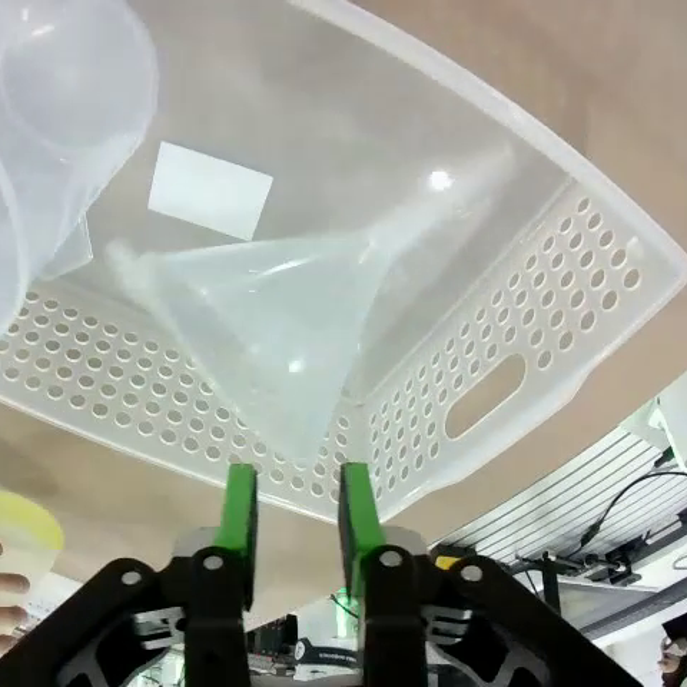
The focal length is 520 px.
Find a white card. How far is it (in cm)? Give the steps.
Location: (208, 189)
Edges: (153, 174), (262, 210)
Apparent span = √((262 - 153)² + (210 - 174)²) = 115 px
Real span ≈ 5.2 cm
Distance from the camera = focal length × real span / apparent span = 520 × 5.2 / 115 = 23.5 cm
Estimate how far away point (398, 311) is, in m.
0.258
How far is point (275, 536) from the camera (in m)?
0.458
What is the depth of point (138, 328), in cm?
27.7
